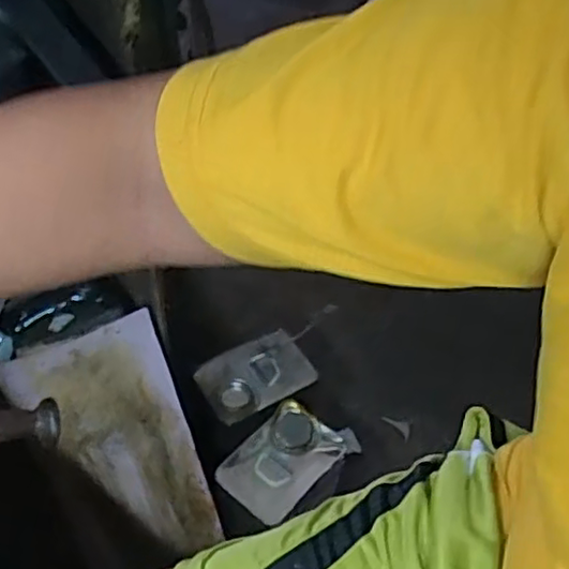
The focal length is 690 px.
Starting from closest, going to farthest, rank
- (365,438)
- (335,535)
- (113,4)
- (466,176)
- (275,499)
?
(466,176) < (113,4) < (335,535) < (275,499) < (365,438)

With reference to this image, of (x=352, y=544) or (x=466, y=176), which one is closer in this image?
(x=466, y=176)

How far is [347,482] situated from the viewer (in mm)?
1132

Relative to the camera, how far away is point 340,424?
3.752ft

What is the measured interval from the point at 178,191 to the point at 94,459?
552 millimetres

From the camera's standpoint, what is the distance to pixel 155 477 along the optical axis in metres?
0.805

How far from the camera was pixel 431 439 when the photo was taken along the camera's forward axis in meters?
1.158

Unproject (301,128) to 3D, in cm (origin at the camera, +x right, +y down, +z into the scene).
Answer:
(0.5, -5.5, 25.6)

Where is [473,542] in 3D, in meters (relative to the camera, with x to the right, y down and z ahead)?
(0.125, 0.173, 0.469)

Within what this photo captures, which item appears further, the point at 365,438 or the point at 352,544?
the point at 365,438

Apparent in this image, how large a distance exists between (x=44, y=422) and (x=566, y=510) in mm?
352

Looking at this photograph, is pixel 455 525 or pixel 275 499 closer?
pixel 455 525

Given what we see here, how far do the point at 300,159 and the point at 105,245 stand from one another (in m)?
0.110

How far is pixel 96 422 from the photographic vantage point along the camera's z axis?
746 millimetres

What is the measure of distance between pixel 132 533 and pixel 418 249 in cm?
70.0

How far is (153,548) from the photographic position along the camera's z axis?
33.55 inches

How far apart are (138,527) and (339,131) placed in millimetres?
727

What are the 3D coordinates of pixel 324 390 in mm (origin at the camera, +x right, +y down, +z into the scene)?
(62, 173, 1129)

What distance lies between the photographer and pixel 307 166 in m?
0.259

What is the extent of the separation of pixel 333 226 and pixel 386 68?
0.058 meters

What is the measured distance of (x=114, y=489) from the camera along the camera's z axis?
788 mm

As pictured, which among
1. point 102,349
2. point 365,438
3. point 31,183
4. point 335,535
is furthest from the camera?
point 365,438

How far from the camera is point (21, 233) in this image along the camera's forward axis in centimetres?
29.8
